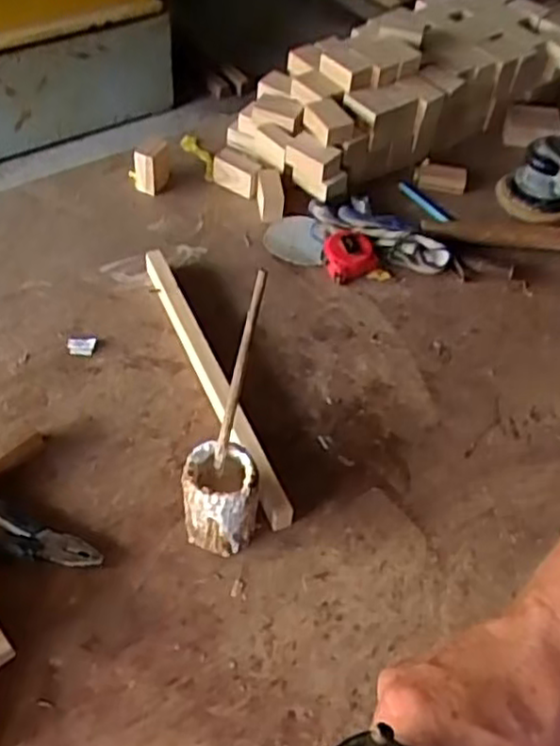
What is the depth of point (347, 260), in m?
0.889
